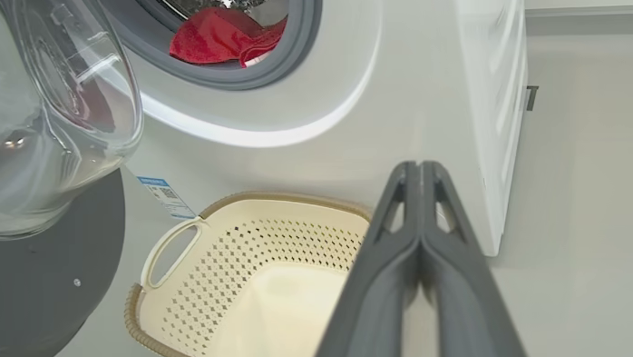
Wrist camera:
Input: Need depth of the basket seen at (230, 262) from the camera.
Output: 67.9cm
Input: Point (618, 316) and point (266, 225): which one is nearer to the camera?
Output: point (618, 316)
Input: Which of point (386, 113) and the clothes seen at (220, 37) is at the greater distance from the camera?
Output: the clothes seen at (220, 37)
Input: Point (209, 143) and point (617, 299): which is further from the camera?
Output: point (209, 143)
Input: please estimate depth for point (51, 99)
Output: 36.6cm
Input: Estimate the camera's range to point (182, 59).
Output: 56.7cm
